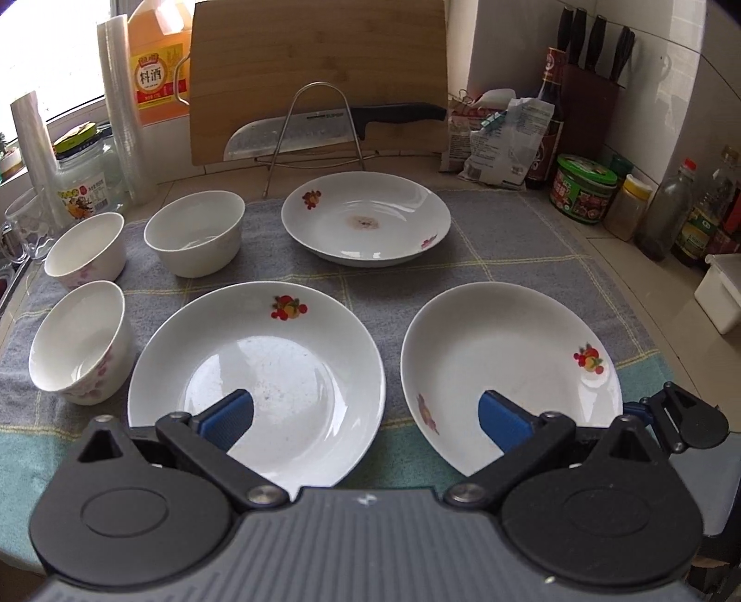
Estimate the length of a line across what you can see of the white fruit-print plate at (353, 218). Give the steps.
Physical size ≈ 17.6 cm
Opposite edges: (282, 219), (450, 219)
Size in the image = 450 - 282 = 168 px
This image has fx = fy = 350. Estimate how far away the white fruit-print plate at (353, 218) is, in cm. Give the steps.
Depth = focal length · physical size / size in the image = 350 · 17.6 / 168 = 36.7 cm
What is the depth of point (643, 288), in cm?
34.8
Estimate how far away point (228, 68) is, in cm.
33.5
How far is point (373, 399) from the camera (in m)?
0.209
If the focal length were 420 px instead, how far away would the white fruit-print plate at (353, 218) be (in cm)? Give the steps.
Depth = focal length · physical size / size in the image = 420 · 17.6 / 168 = 44.0 cm
